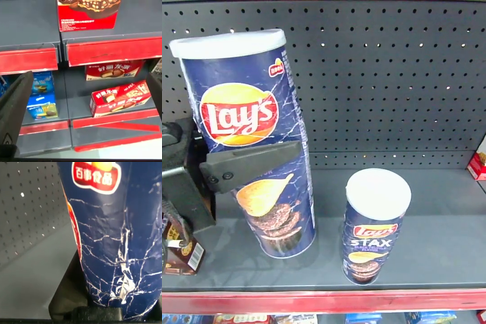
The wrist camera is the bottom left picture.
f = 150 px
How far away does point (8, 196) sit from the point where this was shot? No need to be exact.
33 cm
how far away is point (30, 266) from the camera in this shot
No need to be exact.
41 cm
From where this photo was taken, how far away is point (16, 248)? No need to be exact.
41 cm
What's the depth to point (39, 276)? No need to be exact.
39 cm
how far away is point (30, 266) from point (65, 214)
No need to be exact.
24 cm
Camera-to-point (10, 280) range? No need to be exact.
37 cm
